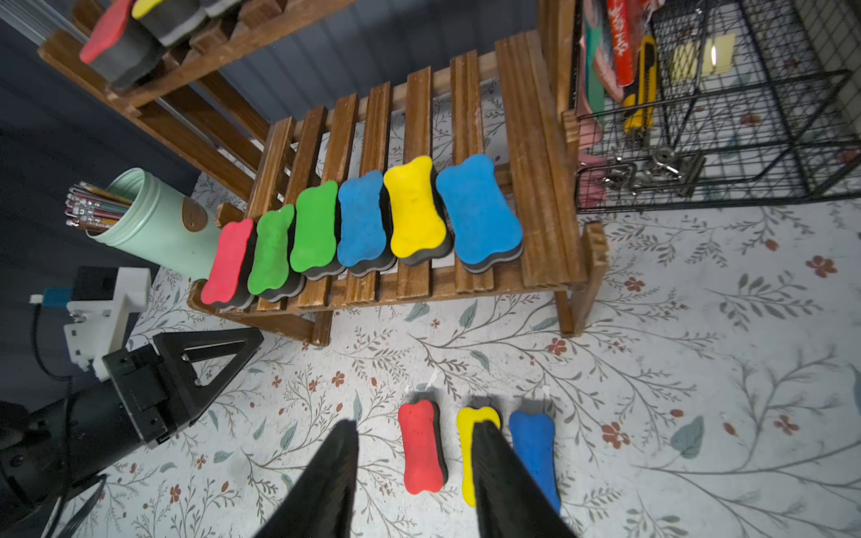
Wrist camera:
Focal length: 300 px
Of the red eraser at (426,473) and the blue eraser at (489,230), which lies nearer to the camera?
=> the blue eraser
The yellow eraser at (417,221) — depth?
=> 20.0 centimetres
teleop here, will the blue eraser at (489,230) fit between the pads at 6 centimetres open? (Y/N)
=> Y
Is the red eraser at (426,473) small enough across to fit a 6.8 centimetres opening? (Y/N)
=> Y
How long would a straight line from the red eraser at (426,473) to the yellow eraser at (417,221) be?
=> 21.6 centimetres
